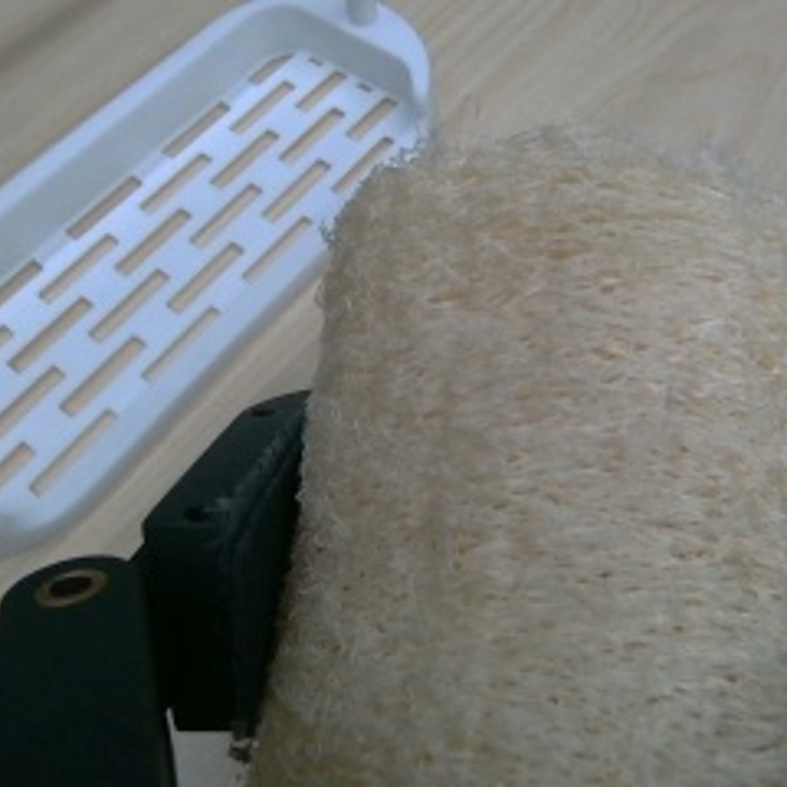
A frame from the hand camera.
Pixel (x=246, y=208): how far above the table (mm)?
0 mm.
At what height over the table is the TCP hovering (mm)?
36 mm.
